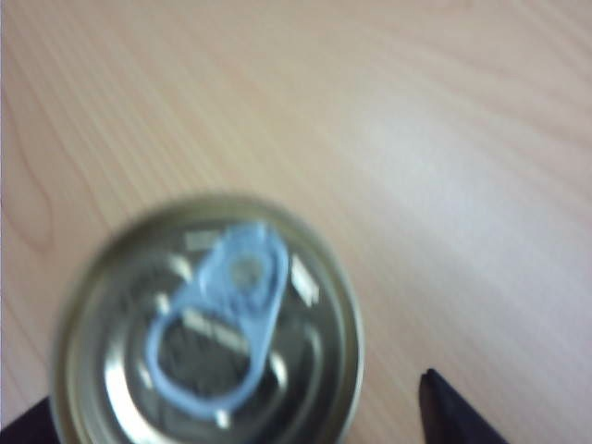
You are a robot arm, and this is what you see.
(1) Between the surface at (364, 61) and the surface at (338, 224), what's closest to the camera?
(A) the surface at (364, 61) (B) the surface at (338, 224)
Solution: B
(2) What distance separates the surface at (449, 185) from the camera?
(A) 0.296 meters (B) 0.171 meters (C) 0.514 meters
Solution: B
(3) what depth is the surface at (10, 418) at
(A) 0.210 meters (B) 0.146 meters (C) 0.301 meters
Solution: B
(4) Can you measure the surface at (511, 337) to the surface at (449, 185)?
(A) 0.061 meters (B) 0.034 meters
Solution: A
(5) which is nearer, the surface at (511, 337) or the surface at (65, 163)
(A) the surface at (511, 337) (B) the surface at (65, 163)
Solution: A
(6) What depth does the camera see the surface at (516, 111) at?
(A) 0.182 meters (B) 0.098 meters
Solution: A
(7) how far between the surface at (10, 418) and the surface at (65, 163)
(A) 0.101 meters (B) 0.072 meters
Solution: A
